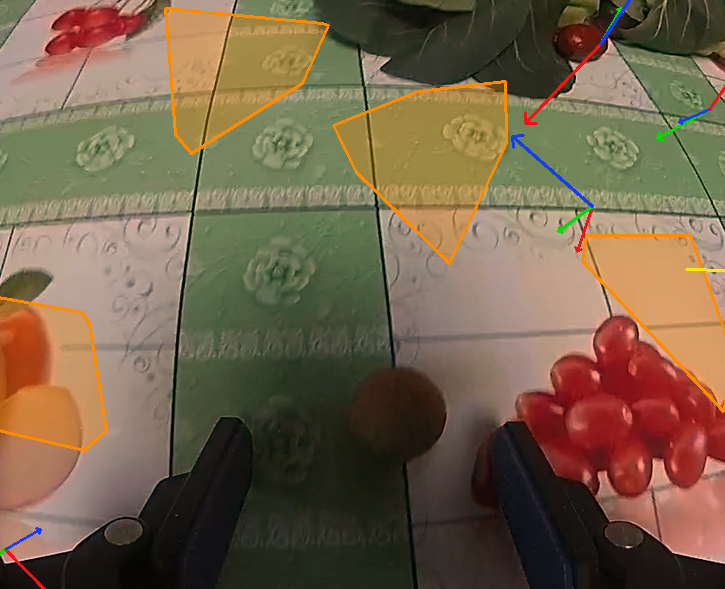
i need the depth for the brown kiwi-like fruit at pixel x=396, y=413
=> 11.3 centimeters
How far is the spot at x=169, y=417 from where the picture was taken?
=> 12.7 centimeters
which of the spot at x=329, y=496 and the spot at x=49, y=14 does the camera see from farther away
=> The spot at x=49, y=14
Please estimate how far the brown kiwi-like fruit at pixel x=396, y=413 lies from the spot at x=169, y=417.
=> 5.9 centimeters
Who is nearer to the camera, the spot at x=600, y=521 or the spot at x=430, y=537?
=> The spot at x=600, y=521
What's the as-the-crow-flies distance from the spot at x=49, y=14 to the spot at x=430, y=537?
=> 31.1 centimeters
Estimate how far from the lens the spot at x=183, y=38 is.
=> 21.0 centimeters
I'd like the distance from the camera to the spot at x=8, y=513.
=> 10.9 centimeters
